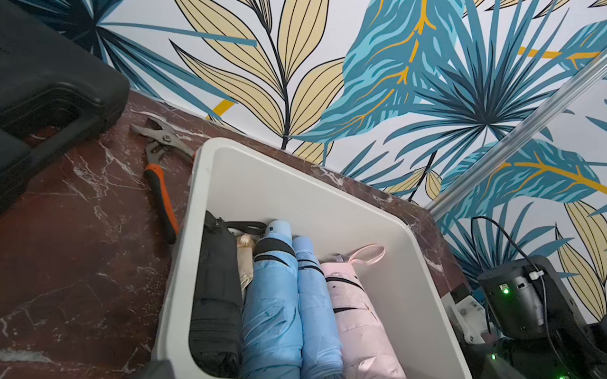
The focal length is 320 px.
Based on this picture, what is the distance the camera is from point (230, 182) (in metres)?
0.34

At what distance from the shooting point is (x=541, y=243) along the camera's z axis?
0.71m

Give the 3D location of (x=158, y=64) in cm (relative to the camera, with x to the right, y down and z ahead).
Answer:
(-22.8, -18.6, 52.6)

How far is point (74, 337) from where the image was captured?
0.28 metres

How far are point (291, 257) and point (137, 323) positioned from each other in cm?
15.5

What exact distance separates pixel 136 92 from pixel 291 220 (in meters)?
0.34

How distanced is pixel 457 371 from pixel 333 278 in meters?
0.16

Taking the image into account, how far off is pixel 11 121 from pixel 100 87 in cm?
9.1

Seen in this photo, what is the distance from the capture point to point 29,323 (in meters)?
0.27

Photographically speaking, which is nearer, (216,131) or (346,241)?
(346,241)

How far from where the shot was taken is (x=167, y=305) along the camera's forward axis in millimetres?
192

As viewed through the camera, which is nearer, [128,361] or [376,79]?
[128,361]

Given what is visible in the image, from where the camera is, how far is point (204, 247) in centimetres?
28.8

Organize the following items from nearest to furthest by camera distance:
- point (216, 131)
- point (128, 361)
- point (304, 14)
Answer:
point (128, 361), point (304, 14), point (216, 131)

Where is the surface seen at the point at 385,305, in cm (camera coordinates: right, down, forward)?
(10.9, 14.4, 41.5)

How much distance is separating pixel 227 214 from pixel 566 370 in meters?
0.36

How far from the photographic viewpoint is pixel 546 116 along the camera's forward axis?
0.76 meters

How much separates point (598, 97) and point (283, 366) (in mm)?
885

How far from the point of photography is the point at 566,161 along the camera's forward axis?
712 mm

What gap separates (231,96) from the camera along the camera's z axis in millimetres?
588

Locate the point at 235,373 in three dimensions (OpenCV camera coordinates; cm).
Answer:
(-4.9, 12.6, 23.7)

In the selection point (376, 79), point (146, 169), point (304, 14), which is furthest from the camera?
point (376, 79)

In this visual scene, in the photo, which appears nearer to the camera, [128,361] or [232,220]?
[128,361]
